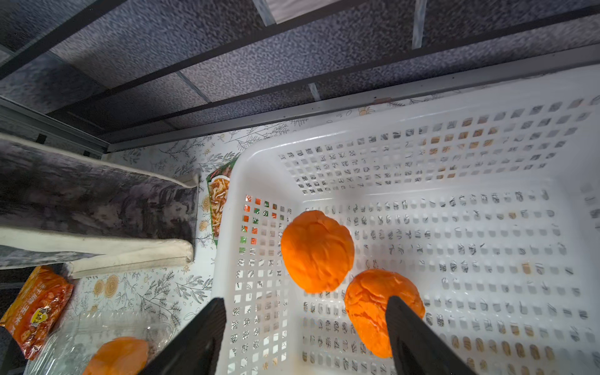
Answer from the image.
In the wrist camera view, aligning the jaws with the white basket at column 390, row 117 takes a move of 7.4 cm to the right and 5.9 cm up.
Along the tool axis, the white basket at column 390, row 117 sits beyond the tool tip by 12.6 cm.
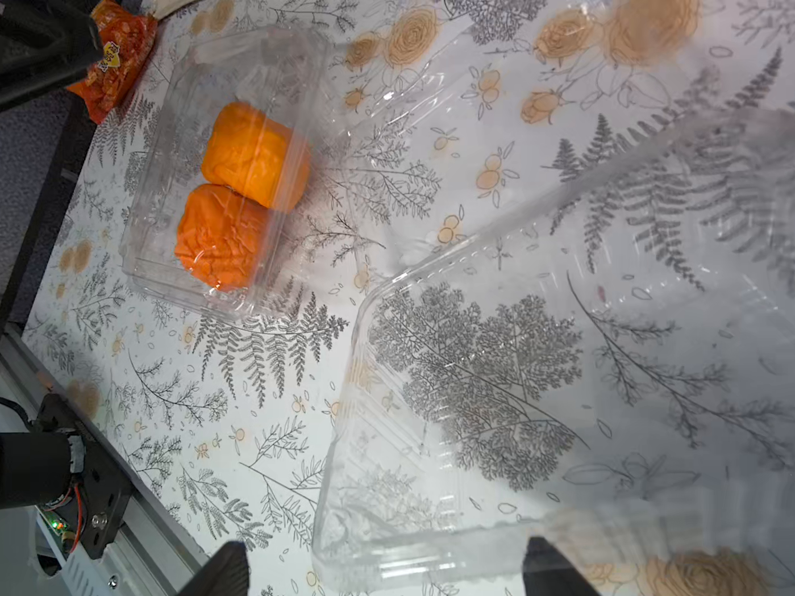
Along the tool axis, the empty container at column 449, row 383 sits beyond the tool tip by 11.8 cm.
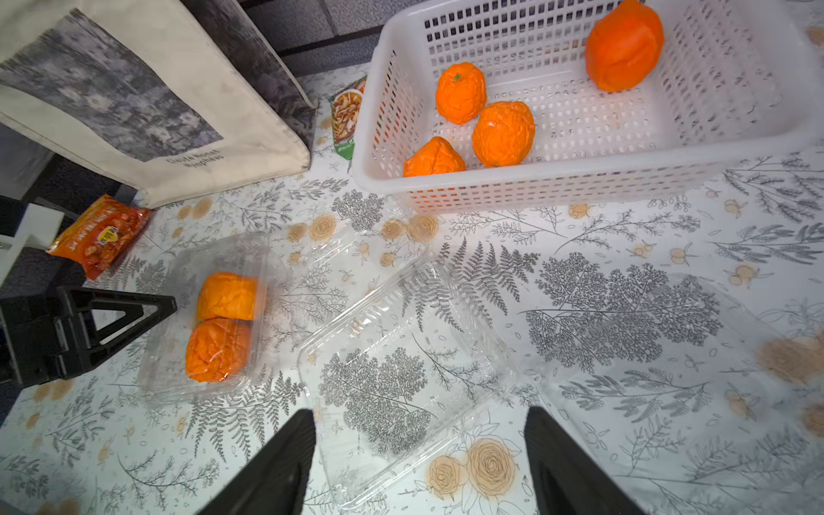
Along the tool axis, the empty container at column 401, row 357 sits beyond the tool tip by 16.6 cm.
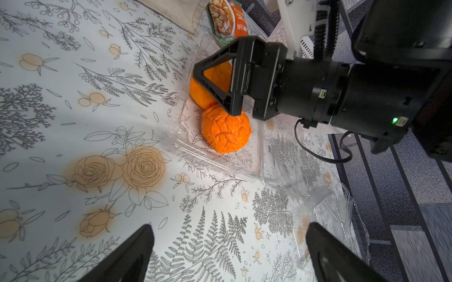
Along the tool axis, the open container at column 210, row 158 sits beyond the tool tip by 13.0 cm.
